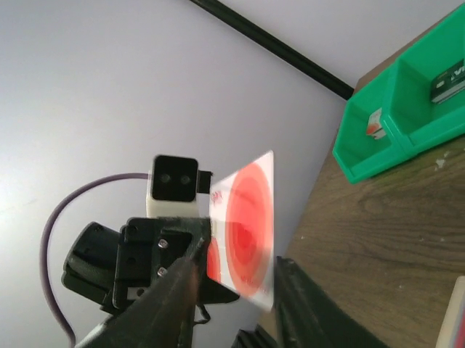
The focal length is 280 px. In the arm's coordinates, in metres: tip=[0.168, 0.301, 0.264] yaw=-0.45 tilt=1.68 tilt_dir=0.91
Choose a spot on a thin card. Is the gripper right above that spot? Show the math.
Thin card: at (240, 264)
Where the gripper would land: (264, 290)
Offset right in the picture ≈ -0.007 m
Offset up in the picture ≈ 0.024 m
Picture right, in the arm's axes = (cos(yaw), sin(yaw)) = (cos(-0.45), sin(-0.45)) = (0.900, -0.435)
Picture up, in the arm's axes = (-sin(yaw), cos(yaw)) = (0.435, 0.900)
Move = offset right × picture right + offset up × picture up = -0.007 × (0.900, -0.435) + 0.024 × (0.435, 0.900) = (0.004, 0.025) m
Target = tip + move = (0.168, 0.301) + (0.004, 0.025) = (0.172, 0.326) m
Length of the move = √(0.004² + 0.025²) = 0.025 m
Lined up (within 0.02 m)? 0.025 ≥ 0.02, so no
